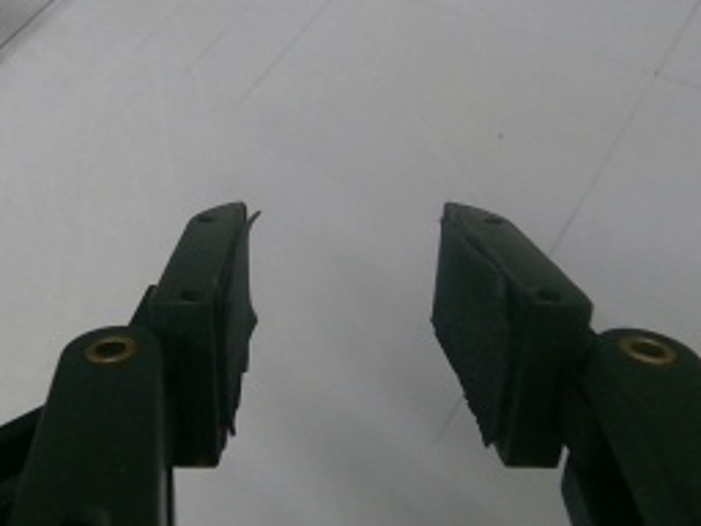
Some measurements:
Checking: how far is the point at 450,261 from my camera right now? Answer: about 10.4 centimetres
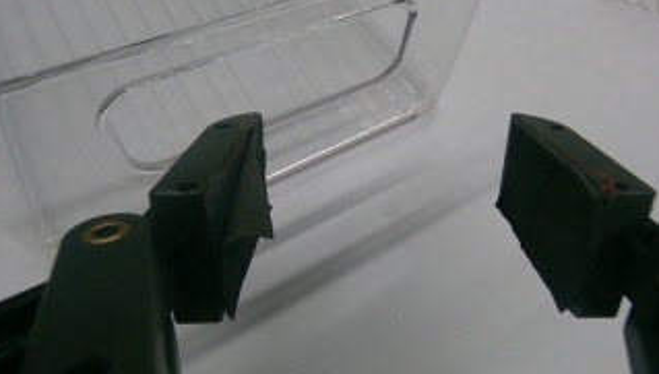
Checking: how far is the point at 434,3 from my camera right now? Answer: about 12.6 centimetres
